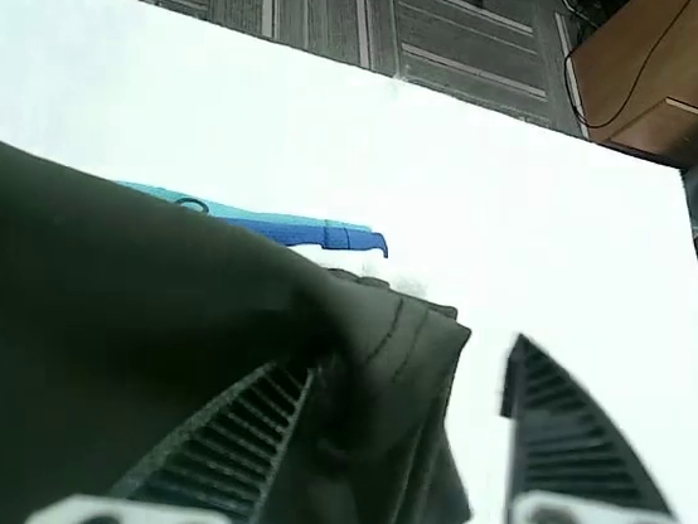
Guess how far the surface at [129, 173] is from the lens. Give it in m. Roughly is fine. The camera is 0.23m from the surface at [129, 173].
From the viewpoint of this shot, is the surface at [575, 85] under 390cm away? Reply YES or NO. YES
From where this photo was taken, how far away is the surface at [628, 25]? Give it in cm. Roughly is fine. Around 141cm.
